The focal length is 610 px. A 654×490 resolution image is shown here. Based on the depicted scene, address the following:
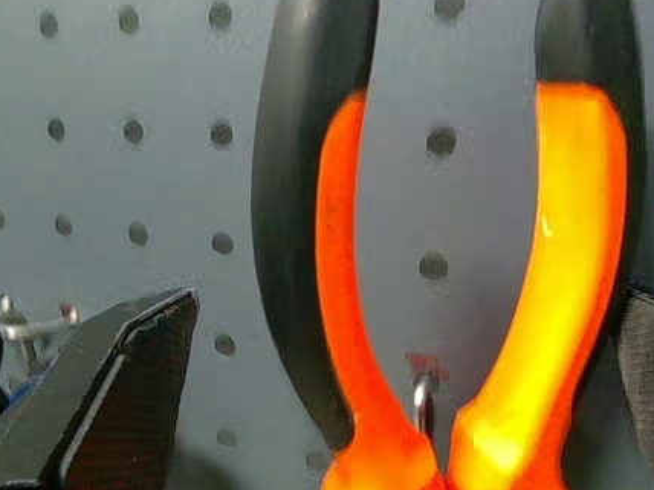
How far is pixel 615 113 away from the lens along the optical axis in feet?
0.24

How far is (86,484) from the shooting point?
6.3 cm

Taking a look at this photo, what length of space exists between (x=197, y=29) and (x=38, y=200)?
6.6 centimetres

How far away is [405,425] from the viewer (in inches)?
3.57

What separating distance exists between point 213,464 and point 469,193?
3.95 inches

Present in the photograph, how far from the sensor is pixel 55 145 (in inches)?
6.30

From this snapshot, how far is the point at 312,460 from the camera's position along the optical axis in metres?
0.15

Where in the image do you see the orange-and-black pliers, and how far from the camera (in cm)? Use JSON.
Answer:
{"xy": [547, 292], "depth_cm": 8.6}

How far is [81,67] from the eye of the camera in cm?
15.3

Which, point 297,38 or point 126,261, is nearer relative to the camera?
point 297,38

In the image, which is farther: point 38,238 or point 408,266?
point 38,238

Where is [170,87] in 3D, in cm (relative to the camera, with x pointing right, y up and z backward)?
(-3.7, 3.7, -14.4)

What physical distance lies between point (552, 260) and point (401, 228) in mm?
47

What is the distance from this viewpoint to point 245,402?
15.3 centimetres

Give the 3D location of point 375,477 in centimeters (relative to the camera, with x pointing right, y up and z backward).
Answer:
(0.7, -3.5, -8.8)

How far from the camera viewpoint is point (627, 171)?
3.15 inches

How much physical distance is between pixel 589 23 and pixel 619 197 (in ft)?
0.08

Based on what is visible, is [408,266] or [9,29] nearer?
[408,266]
